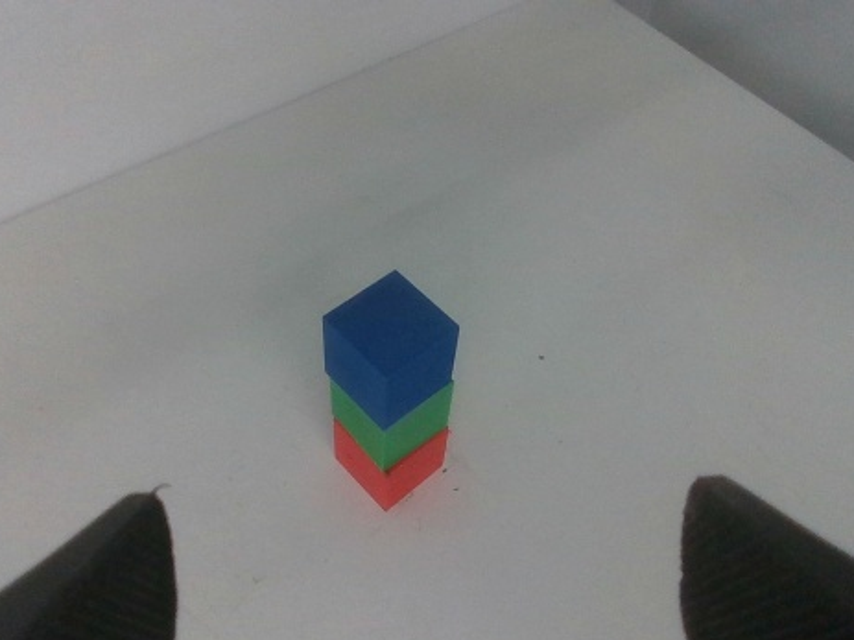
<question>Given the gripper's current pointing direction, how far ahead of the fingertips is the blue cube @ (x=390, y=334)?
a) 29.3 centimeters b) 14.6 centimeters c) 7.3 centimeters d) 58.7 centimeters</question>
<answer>a</answer>
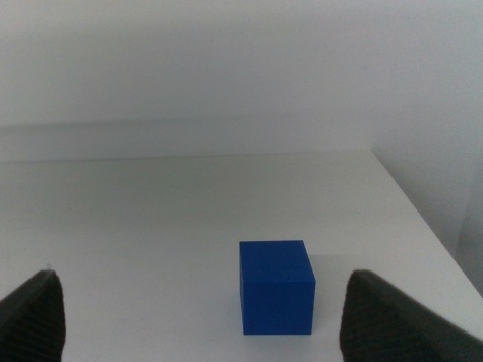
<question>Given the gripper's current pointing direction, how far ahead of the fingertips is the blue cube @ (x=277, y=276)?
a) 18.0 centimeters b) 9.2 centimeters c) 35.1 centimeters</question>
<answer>a</answer>
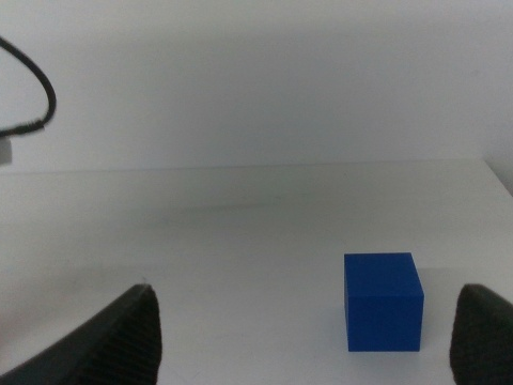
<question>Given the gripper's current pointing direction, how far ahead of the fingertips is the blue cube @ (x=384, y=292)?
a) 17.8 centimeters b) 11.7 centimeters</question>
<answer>a</answer>
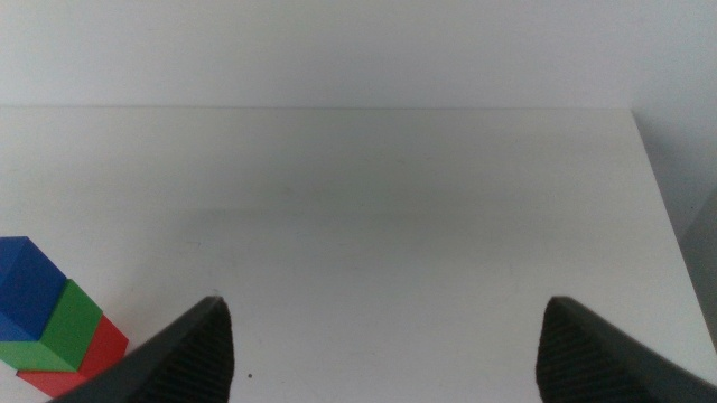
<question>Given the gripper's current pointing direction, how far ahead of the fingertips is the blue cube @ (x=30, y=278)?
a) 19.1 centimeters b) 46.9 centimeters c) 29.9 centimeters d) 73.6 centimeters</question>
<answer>a</answer>
